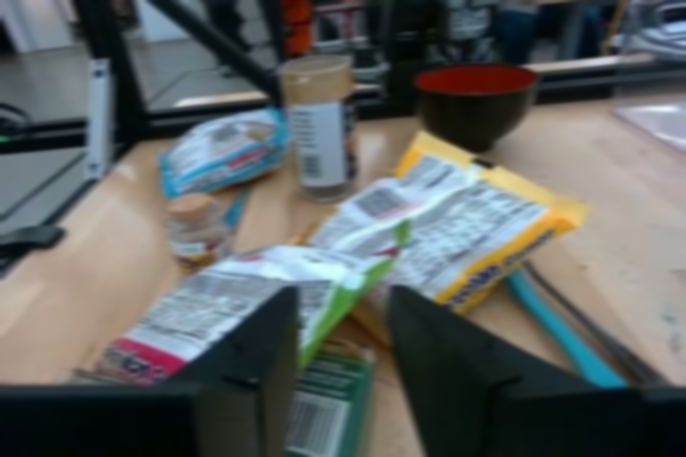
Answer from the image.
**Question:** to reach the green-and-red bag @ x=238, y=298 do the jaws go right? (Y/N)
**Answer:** N

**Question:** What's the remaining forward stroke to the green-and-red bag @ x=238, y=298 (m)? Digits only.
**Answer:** 0.063

